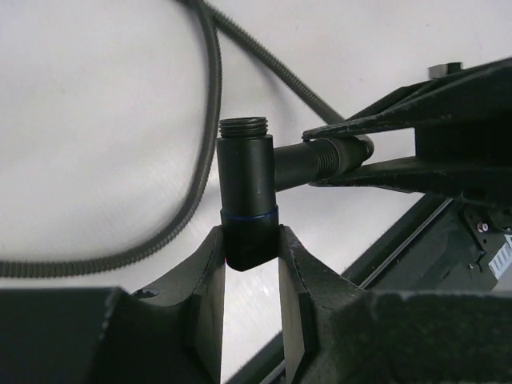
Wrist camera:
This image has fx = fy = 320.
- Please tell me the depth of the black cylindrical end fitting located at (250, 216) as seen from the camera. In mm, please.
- 125 millimetres
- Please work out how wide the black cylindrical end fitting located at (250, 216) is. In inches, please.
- 0.9 inches
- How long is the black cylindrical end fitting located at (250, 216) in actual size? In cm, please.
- 6.1 centimetres
